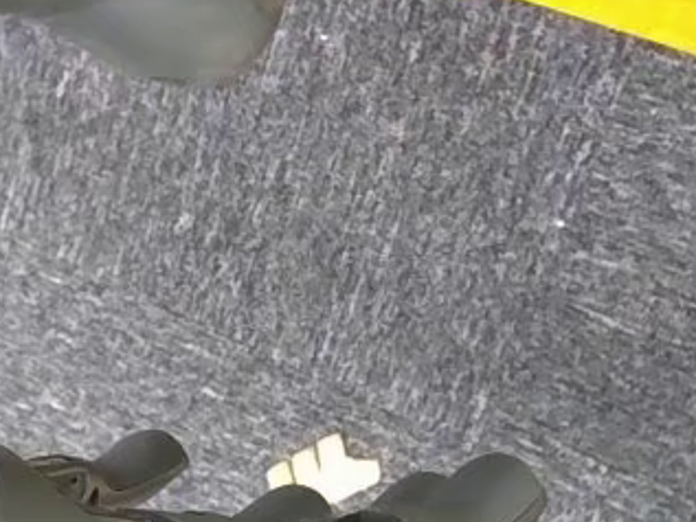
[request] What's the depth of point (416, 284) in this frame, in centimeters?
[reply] 72.0 centimeters
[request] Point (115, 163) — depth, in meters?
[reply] 0.793 meters
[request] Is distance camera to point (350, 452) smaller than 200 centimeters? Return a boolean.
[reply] true
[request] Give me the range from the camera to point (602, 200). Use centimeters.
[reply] 66.6 centimeters
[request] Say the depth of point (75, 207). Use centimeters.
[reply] 81.3 centimeters
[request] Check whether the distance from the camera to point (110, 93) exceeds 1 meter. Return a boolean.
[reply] false
